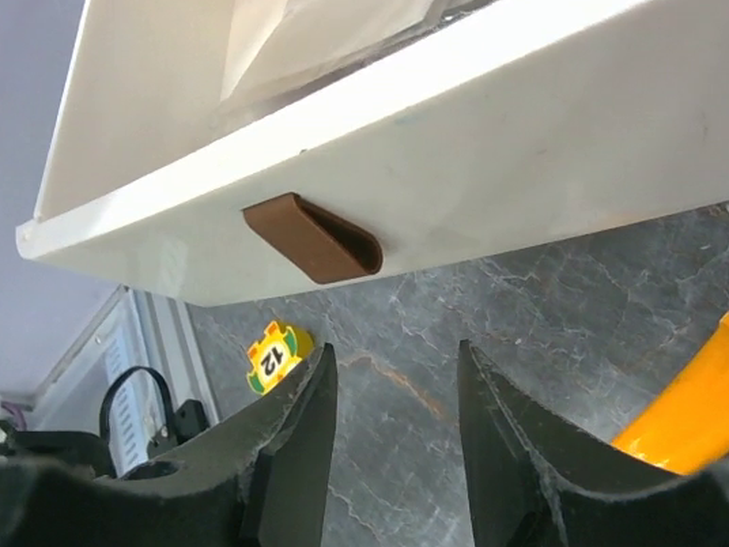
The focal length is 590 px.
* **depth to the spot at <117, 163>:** 0.247m
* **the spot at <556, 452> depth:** 0.078m
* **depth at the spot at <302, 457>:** 0.094m
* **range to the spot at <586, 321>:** 0.302m
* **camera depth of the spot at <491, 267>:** 0.353m
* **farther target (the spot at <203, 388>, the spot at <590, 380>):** The spot at <203, 388>
